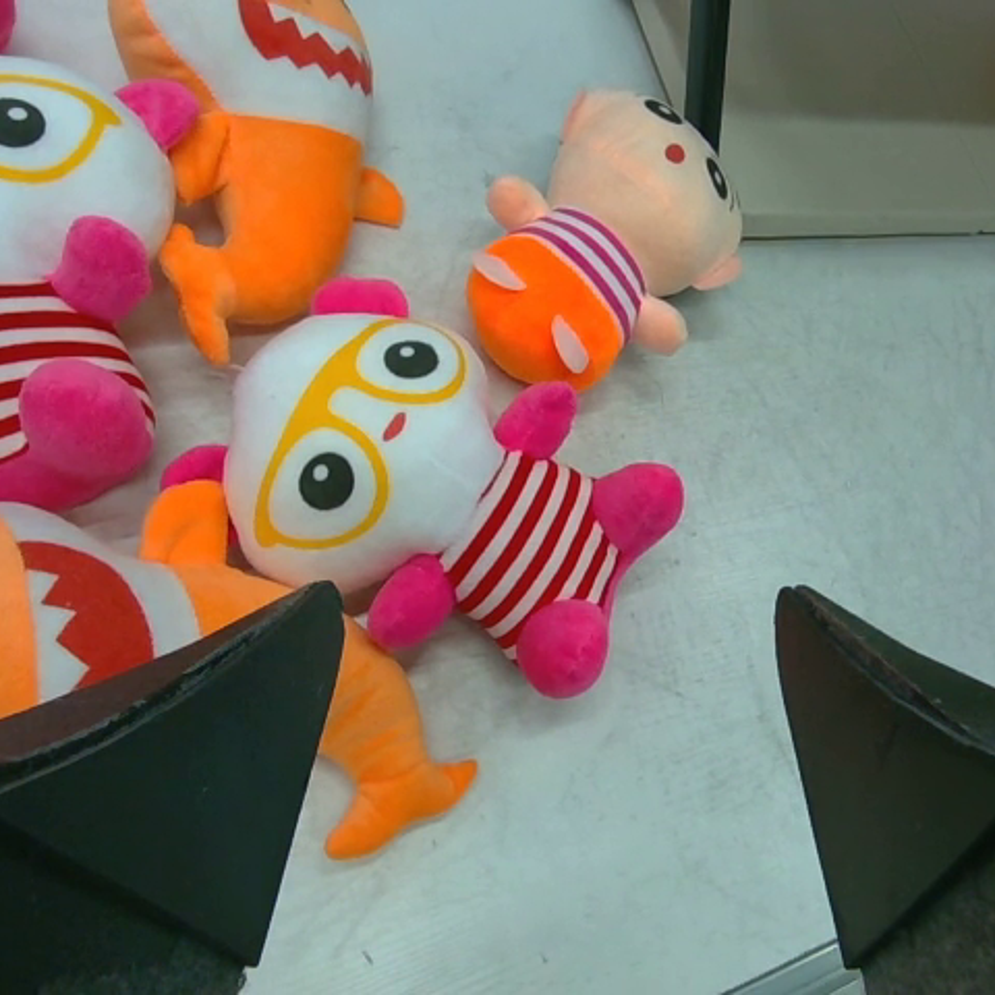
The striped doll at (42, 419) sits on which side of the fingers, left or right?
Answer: Should be left.
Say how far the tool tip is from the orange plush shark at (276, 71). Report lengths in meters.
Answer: 0.329 m.
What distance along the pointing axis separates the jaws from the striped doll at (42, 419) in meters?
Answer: 0.111 m more.
